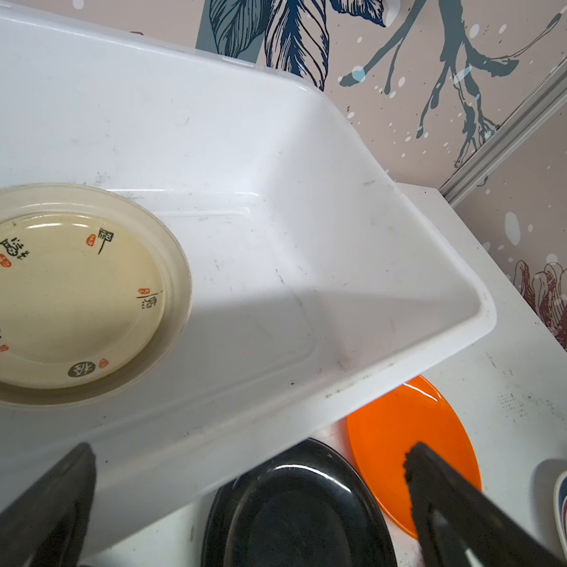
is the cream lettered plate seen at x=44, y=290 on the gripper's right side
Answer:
No
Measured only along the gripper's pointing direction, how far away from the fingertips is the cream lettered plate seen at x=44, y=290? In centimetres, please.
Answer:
16.7 cm
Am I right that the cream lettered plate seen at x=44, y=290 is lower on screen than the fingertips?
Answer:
No
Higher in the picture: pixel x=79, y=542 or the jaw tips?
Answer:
The jaw tips
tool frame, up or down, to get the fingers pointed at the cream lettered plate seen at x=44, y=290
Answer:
Down
